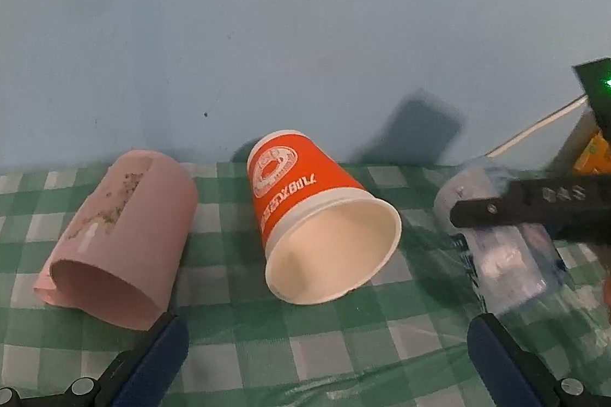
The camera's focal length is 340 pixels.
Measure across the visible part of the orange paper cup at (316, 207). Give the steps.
Actual size ~ 7.4 cm
Opposite edges: (265, 270), (346, 172)
Size in the image = sqrt((346 - 265)**2 + (270 - 172)**2) = 127 px
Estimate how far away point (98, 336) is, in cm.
16.7
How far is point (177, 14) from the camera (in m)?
0.189
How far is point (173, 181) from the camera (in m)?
0.191
